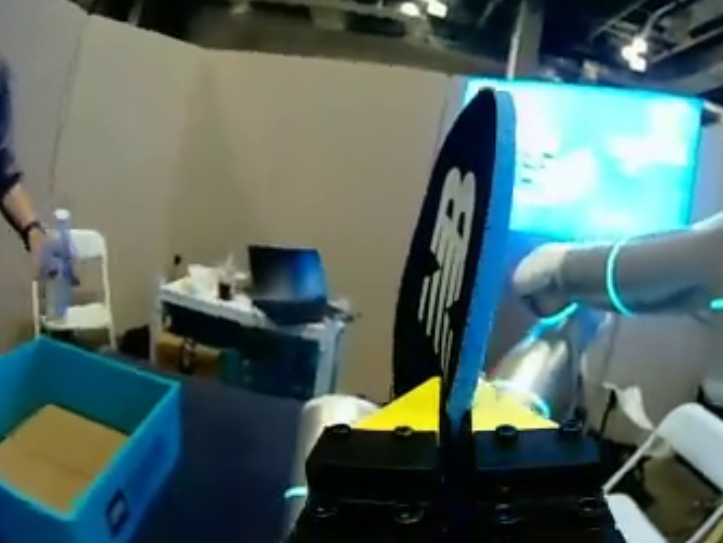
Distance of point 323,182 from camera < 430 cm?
yes

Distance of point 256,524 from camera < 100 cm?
yes

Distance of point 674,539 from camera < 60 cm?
no

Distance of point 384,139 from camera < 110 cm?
no

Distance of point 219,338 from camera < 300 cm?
yes

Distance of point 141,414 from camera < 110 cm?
yes

